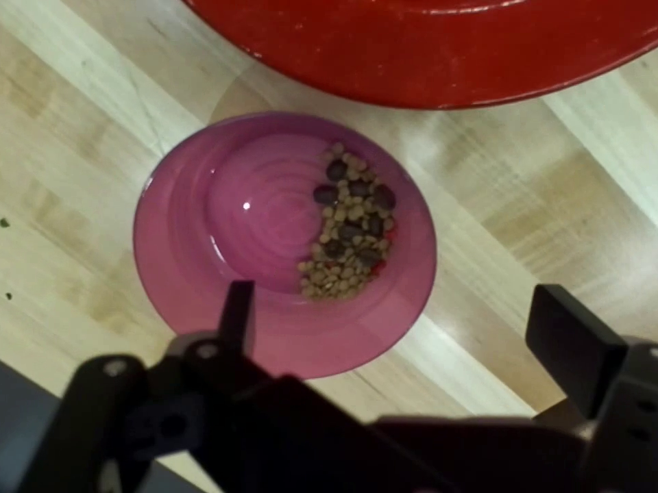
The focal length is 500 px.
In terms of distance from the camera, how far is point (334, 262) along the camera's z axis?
0.254 meters

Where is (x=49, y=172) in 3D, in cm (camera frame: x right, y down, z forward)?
(-13.9, -3.7, 24.3)

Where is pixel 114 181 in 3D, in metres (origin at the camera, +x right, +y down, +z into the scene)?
(-0.106, -0.032, 0.244)

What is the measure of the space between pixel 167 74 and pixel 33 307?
162 millimetres

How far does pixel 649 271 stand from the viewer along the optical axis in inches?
10.23

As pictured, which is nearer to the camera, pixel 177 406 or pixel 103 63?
pixel 177 406

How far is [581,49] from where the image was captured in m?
0.192

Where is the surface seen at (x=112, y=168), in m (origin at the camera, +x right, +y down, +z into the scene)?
(-0.106, -0.038, 0.241)

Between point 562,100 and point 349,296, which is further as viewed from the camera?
point 349,296

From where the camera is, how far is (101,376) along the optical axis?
99mm

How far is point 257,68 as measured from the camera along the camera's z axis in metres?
0.217

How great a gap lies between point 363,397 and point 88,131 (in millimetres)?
211

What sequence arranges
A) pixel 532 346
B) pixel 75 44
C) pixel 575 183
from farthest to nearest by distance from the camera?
pixel 575 183, pixel 75 44, pixel 532 346

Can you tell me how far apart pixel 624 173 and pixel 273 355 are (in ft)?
0.623

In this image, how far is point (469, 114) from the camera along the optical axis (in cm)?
22.5

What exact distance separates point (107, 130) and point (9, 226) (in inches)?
3.31

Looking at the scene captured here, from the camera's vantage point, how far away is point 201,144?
228 mm

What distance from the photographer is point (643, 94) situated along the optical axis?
219 mm

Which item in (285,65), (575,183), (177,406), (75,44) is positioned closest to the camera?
(177,406)

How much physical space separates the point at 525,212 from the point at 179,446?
0.642 ft

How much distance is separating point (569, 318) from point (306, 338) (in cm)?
15.2

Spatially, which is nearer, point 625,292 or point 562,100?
point 562,100

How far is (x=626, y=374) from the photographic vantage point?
0.346 ft
